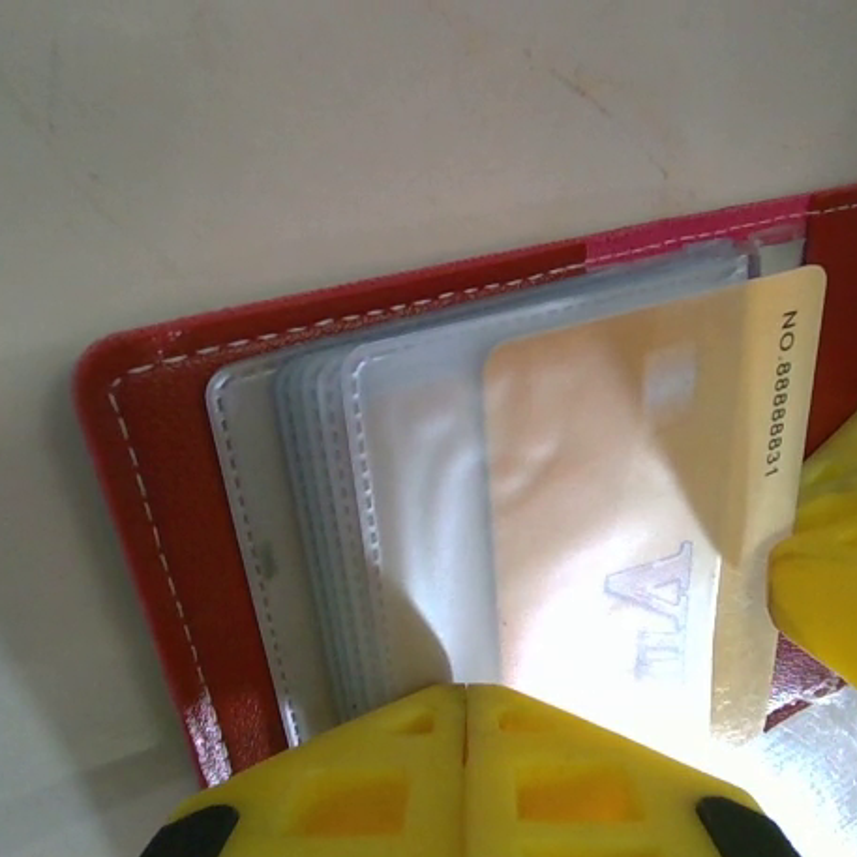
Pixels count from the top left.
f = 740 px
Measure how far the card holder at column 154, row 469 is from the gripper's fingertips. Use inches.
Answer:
2.0
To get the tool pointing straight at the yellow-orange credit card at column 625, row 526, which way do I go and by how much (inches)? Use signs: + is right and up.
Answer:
(0.8, 0.8)
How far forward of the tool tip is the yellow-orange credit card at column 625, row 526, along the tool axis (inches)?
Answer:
0.5
